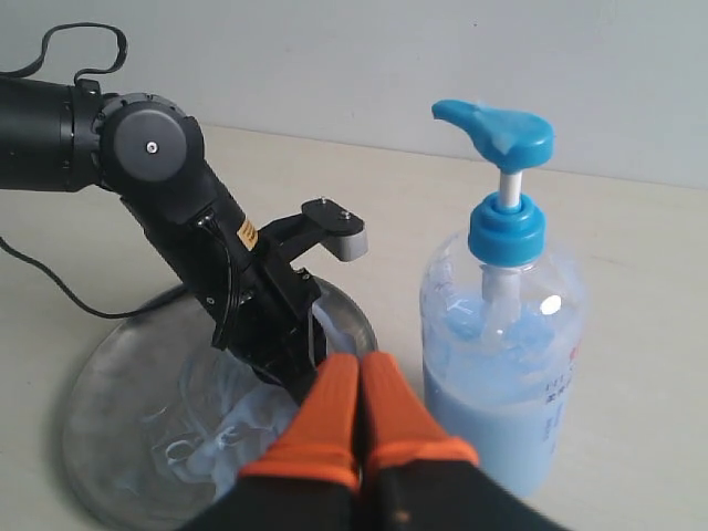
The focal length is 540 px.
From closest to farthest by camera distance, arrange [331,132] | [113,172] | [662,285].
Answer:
[113,172] < [662,285] < [331,132]

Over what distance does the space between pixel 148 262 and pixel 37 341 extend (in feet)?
0.419

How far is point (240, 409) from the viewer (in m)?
0.433

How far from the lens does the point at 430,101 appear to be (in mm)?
653

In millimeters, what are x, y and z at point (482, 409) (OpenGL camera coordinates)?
(70, -89, -294)

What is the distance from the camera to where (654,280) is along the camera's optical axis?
502 mm

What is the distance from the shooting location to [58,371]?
1.619 feet

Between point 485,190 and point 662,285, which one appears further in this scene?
point 485,190

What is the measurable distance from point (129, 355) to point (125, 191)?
0.747 feet

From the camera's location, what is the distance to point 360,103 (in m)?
0.695

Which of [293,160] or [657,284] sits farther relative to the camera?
[293,160]

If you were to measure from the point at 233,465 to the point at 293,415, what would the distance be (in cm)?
5.6

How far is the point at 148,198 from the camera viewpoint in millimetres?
312

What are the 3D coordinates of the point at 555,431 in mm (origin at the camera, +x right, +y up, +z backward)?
(123, -114, -332)

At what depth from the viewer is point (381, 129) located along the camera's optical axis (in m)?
0.709

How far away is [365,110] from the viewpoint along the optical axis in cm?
69.8

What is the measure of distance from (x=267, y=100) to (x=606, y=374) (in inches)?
21.26

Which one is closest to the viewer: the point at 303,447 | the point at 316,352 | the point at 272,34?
the point at 303,447

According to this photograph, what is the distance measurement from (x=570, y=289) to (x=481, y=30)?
0.391 m

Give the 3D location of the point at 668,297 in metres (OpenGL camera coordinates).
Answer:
(0.279, -0.047, -0.486)

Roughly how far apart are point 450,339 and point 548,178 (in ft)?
1.361

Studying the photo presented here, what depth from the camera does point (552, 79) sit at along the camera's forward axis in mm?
579

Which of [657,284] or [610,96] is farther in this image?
[610,96]
